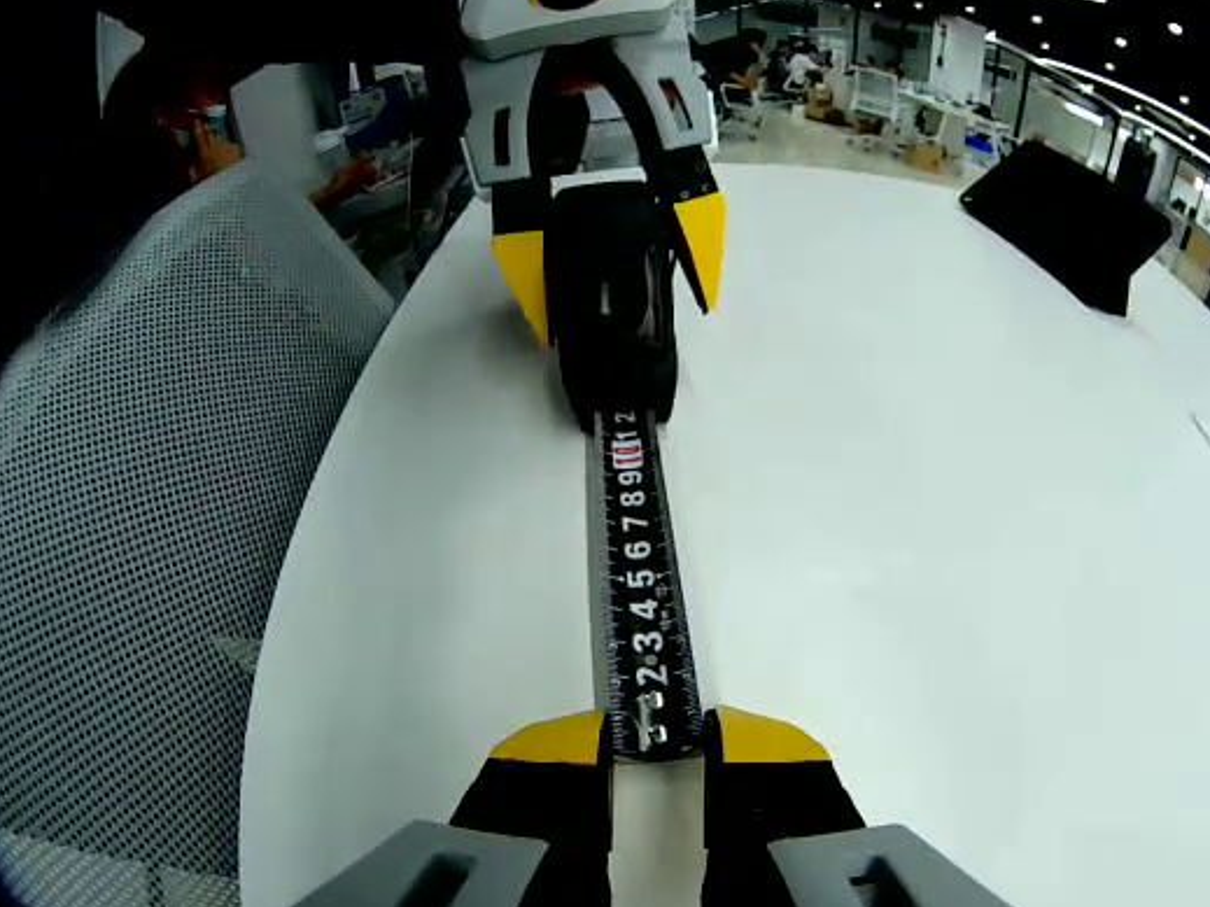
The distance from the camera to the tape measure seen at column 646, row 640 is 13.1 cm.
For the tape measure seen at column 646, row 640, the width is 2.4 cm.
